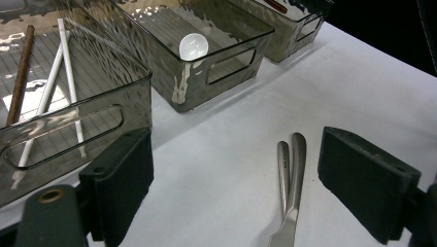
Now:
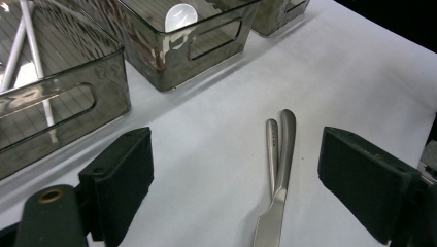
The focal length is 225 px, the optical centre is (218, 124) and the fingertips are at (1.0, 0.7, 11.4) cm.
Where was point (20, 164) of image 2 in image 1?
[52, 175]
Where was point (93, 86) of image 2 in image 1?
[122, 108]
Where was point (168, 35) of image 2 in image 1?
[190, 63]
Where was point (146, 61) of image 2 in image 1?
[168, 84]
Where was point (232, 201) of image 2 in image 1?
[245, 219]
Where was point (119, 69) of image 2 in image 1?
[144, 93]
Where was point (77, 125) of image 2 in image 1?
[104, 141]
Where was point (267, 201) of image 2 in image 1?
[279, 221]
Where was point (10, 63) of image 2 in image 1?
[48, 85]
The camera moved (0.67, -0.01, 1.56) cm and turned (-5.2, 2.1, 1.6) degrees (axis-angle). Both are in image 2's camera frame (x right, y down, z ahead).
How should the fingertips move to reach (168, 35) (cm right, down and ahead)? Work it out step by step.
Match in image 1: (190, 63)
Lens distortion: small
With the camera's turn undone = (190, 63) rotated by (5.2, -2.1, -1.6) degrees = (179, 41)
Disparity in x = 179 - 168 = 11 px
Pixels from centre = 179 - 218 = -39 px
Depth = (focal length * move right - pixels from centre * move ahead) / disparity = (225 * 0.67 - (-39) * 1.56) / 11 = (150.75 - (-60.84)) / 11 = 211.59 / 11 = 19.2 cm
Right of the camera = (x - centre x) * depth / focal length = (168 - 218) * 19.2 / 225 = -4.3 cm
Down from the camera = (y - centre y) * depth / focal length = (35 - 124) * 19.2 / 225 = -7.6 cm
Offset = (right, down, depth) - fingertips = (-4.3, -7.6, 19.2) - (1.0, 0.7, 11.4) = (-5.3, -8.3, 7.8) cm
Would the fingertips close on that exact spot? no
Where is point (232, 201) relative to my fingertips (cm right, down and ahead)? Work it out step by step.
Match in image 1: (245, 219)
Lens distortion: small
With the camera's turn undone = (245, 219) rotated by (5.2, -2.1, -1.6) degrees = (238, 195)
Disparity in x = 238 - 232 = 6 px, too small to triangulate
Estimated depth: about 19.9 cm
Right of the camera = (x - centre x) * depth / focal length = (232 - 218) * 19.9 / 225 = 1.2 cm
Down from the camera = (y - centre y) * depth / focal length = (201 - 124) * 19.9 / 225 = 6.8 cm
Offset = (right, down, depth) - fingertips = (1.2, 6.8, 19.9) - (1.0, 0.7, 11.4) = (0.2, 6.1, 8.5) cm
Would the fingertips close on that exact spot? no
